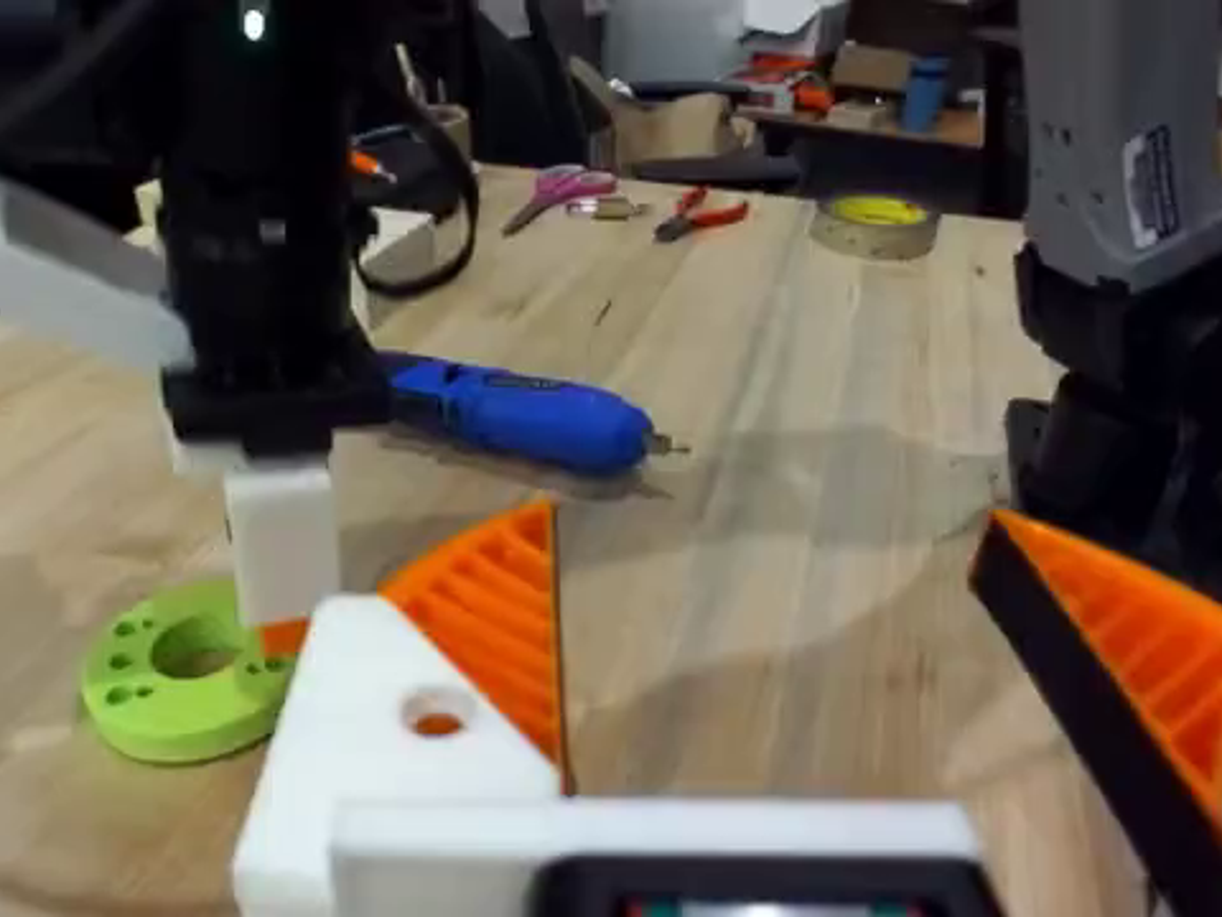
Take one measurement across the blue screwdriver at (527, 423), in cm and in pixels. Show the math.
Actual span ≈ 4.3 cm
Endpoints: (520, 455), (539, 378)
Span in pixels = √((539 − 520)² + (455 − 378)²) = 79 px
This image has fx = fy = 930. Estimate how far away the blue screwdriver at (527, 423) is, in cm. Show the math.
Distance from the camera = focal length × actual span ÷ span in pixels = 930 × 4.3 ÷ 79 = 50.6 cm
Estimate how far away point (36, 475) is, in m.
0.508
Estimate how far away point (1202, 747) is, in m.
0.149
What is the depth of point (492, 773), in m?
0.124
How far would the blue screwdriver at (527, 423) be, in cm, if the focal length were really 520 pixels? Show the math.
Distance from the camera = focal length × actual span ÷ span in pixels = 520 × 4.3 ÷ 79 = 28.3 cm
